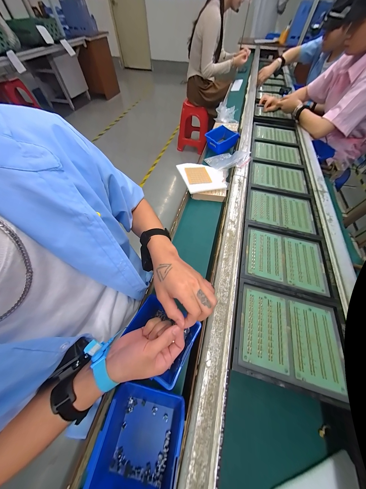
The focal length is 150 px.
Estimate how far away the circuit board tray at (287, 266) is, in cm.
40.6
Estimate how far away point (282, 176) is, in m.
0.579
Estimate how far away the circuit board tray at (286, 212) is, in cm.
49.8
